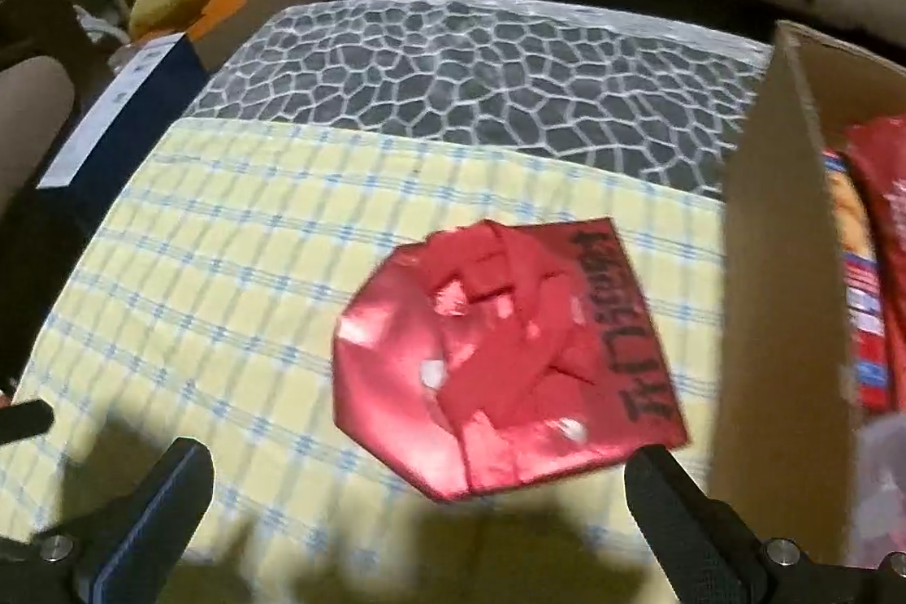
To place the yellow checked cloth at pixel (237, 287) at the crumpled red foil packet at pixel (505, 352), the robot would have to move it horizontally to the right in the image.
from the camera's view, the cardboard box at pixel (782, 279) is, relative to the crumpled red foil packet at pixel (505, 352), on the right.
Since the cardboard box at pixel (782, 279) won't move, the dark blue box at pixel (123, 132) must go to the right in the image to meet it.
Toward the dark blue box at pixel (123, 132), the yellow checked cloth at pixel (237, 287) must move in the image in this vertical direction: up.
